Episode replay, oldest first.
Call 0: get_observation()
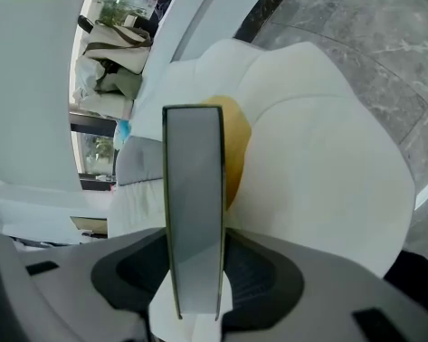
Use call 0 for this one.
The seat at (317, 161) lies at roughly 120 mm from the camera.
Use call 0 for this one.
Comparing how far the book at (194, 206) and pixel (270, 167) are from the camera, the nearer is the book at (194, 206).
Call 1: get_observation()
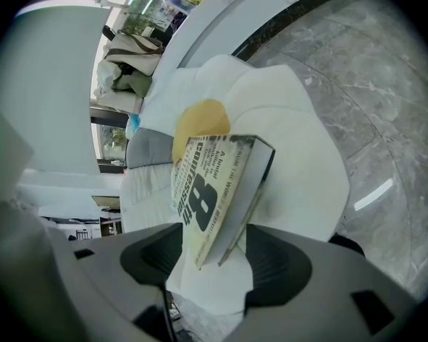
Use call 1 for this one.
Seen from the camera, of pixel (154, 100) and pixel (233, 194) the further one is pixel (154, 100).
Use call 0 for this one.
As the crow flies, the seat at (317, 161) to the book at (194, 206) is 125 mm.
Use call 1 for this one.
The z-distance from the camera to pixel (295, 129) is 118 mm.
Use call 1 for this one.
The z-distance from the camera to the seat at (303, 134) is 110 mm.
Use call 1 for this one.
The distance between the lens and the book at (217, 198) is 113 mm.
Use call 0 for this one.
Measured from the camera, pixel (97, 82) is 382 mm away.
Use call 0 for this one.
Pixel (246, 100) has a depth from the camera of 243 mm.
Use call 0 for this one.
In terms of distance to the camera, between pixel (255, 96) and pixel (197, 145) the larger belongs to pixel (255, 96).
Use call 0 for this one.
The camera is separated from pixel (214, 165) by 87 mm.
